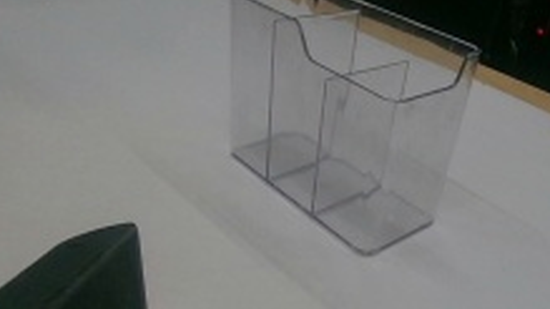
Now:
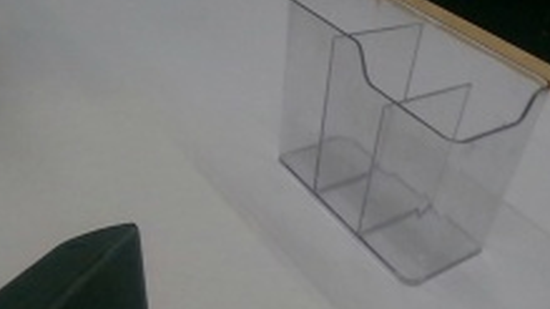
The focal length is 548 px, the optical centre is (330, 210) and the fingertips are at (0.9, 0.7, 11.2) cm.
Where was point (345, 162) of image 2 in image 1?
[295, 152]
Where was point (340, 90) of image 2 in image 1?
[284, 73]
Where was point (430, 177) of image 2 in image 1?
[376, 160]
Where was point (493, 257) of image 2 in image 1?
[445, 228]
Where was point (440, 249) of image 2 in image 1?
[393, 223]
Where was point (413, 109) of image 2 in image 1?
[354, 78]
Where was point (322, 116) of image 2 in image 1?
[269, 103]
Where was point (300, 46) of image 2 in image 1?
[243, 34]
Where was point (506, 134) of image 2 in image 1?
[442, 97]
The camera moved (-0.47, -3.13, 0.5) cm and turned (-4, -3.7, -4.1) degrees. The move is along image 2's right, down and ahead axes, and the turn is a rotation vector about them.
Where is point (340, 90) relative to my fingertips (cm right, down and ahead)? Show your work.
In image 1: (284, 73)
Lens distortion: small
Without the rotation = (284, 73) rotated by (4, 3.7, 4.1) degrees = (330, 30)
Shift in y = 30 - 90 = -60 px
Pixels from centre = 30 - 210 = -180 px
Depth = (focal length * move down - pixels from centre * move ahead) / shift = (548 * (-3.13) - (-180) * 0.5) / (-60) = (-1715.24 - (-90)) / (-60) = -1625.24 / (-60) = 27.1 cm
Right of the camera = (x - centre x) * depth / focal length = (340 - 330) * 27.1 / 548 = 0.5 cm
Down from the camera = (y - centre y) * depth / focal length = (90 - 210) * 27.1 / 548 = -5.9 cm
From the fingertips = (right, down, depth) - fingertips = (0.5, -5.9, 27.1) - (0.9, 0.7, 11.2) = (-0.4, -6.6, 15.9) cm
Between the fingers? no
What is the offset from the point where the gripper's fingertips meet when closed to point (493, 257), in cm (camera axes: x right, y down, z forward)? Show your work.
In image 1: (445, 228)
Lens distortion: small
Without the rotation = (445, 228) rotated by (4, 3.7, 4.1) degrees = (482, 199)
Shift in y = 199 - 257 = -58 px
Pixels from centre = 199 - 210 = -11 px
Depth = (focal length * move down - pixels from centre * move ahead) / shift = (548 * (-3.13) - (-11) * 0.5) / (-58) = (-1715.24 - (-5.5)) / (-58) = -1709.74 / (-58) = 29.5 cm
Right of the camera = (x - centre x) * depth / focal length = (493 - 330) * 29.5 / 548 = 8.8 cm
Down from the camera = (y - centre y) * depth / focal length = (257 - 210) * 29.5 / 548 = 2.5 cm
From the fingertips = (right, down, depth) - fingertips = (8.8, 2.5, 29.5) - (0.9, 0.7, 11.2) = (7.9, 1.8, 18.3) cm
Between the fingers? no
